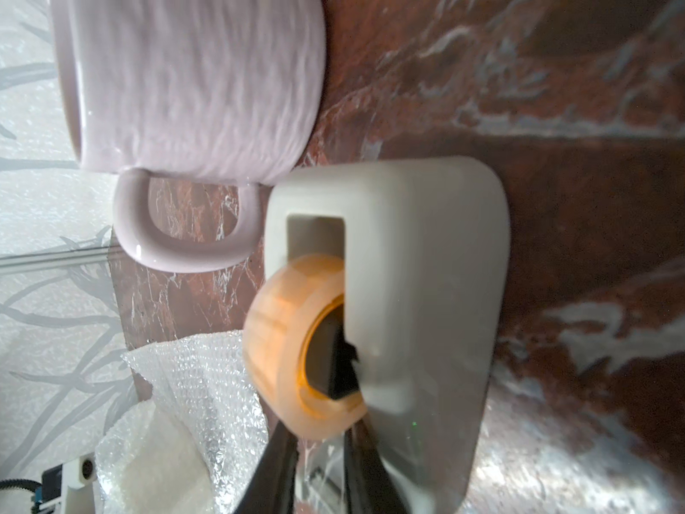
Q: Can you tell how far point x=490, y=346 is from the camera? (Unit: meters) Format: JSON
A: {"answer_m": 0.093}
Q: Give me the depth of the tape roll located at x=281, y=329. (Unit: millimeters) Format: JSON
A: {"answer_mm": 67}
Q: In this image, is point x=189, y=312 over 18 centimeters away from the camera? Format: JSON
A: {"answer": true}
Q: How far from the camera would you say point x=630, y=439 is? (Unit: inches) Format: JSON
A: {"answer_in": 3.0}
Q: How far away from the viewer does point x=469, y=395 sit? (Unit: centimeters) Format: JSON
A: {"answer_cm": 8.8}
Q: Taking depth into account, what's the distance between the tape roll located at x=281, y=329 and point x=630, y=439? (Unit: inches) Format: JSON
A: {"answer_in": 3.5}
